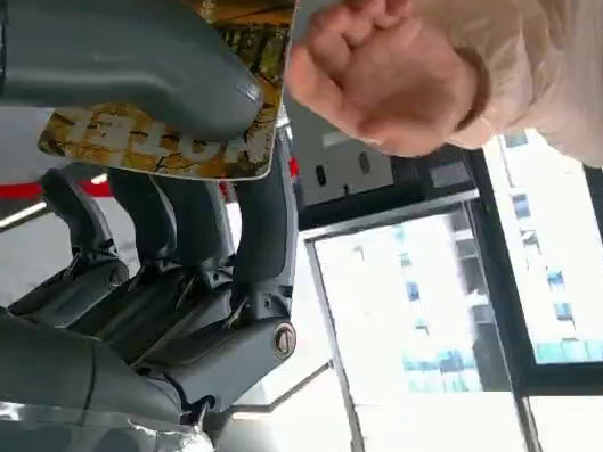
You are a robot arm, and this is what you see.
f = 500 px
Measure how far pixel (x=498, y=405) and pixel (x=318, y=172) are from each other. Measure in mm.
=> Roughly 3019 mm.
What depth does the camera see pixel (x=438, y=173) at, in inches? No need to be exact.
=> 45 in or so.
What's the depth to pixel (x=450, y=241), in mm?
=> Pixel (x=450, y=241) sits about 3531 mm away.
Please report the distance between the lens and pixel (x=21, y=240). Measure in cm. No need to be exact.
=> The camera is 240 cm from pixel (x=21, y=240).
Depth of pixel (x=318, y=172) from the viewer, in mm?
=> Depth: 1134 mm.
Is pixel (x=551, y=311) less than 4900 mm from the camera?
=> Yes.
